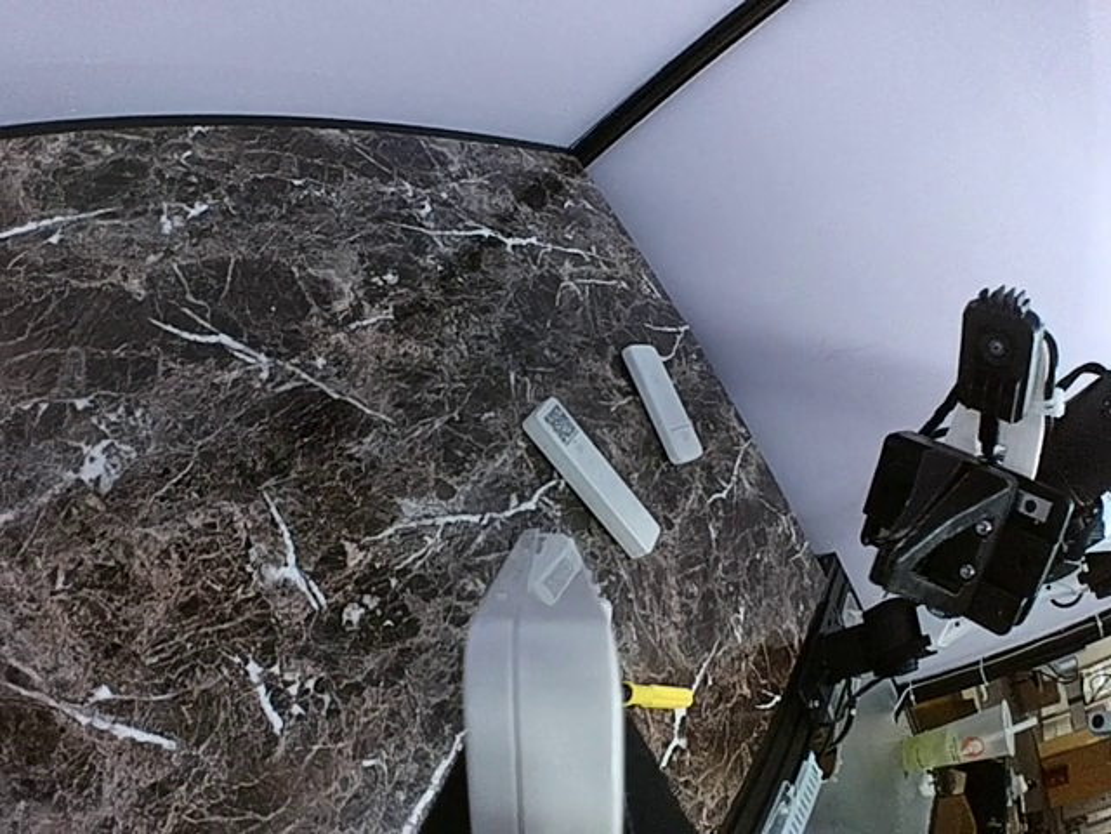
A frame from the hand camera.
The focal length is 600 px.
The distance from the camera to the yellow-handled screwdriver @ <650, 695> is 409 millimeters.
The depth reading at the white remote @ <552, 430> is 460 millimeters.
